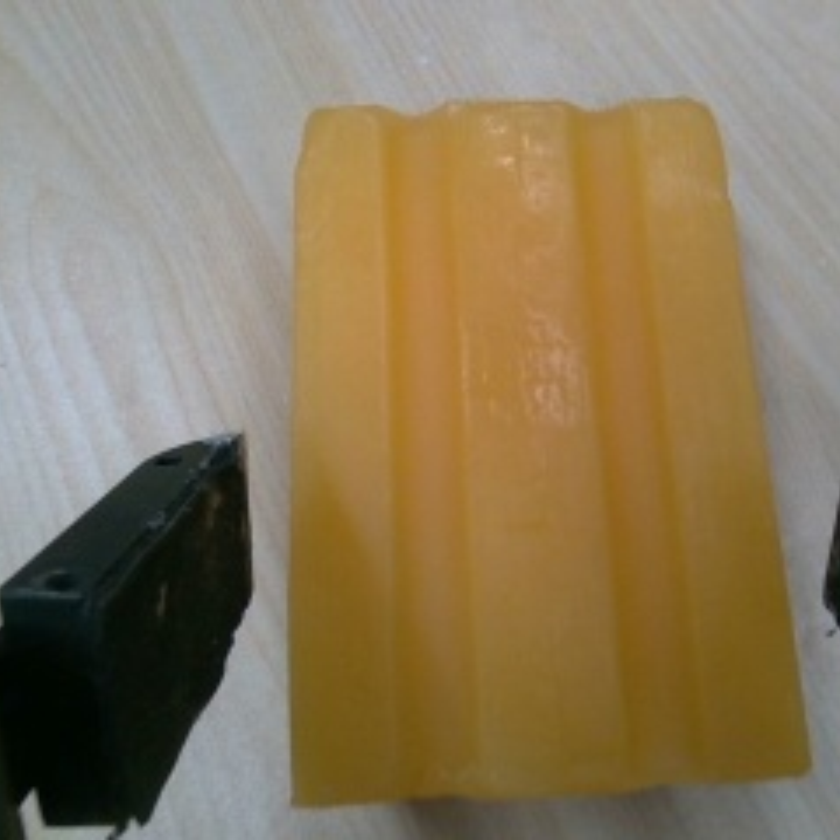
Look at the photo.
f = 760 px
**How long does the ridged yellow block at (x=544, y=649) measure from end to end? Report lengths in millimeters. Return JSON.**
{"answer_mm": 106}

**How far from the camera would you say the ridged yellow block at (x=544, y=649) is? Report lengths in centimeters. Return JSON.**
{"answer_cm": 10.8}

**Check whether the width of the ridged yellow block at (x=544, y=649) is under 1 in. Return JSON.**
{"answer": false}

